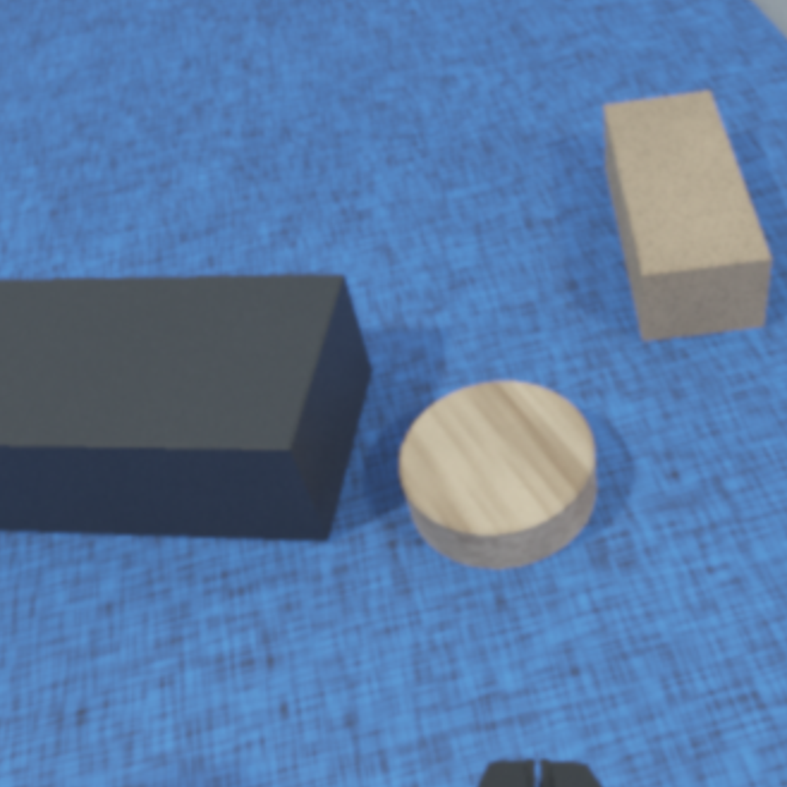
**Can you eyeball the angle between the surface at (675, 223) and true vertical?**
90 deg

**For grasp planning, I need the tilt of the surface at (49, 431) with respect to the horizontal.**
2 deg

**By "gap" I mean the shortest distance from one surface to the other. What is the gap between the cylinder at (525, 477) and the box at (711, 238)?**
0.05 m

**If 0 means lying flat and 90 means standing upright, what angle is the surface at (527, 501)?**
0 deg

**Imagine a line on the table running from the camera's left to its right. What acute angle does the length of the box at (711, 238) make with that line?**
89 deg

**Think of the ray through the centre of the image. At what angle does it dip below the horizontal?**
46 deg

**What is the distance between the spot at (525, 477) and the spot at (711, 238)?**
0.11 m

